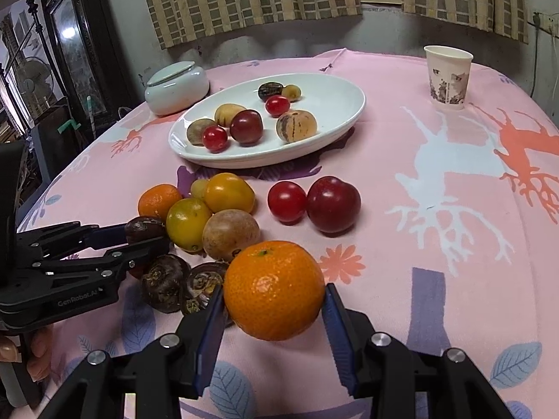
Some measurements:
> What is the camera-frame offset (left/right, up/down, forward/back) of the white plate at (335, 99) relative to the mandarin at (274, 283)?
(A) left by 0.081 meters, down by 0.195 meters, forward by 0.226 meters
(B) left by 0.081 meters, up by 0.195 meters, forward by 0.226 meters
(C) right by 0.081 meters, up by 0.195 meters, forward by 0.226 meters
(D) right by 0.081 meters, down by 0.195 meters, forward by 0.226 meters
(C)
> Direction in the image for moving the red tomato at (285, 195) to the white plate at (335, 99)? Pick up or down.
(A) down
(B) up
(B)
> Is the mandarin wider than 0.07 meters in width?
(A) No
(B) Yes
(A)
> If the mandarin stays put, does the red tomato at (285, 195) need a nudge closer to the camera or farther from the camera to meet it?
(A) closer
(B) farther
(A)
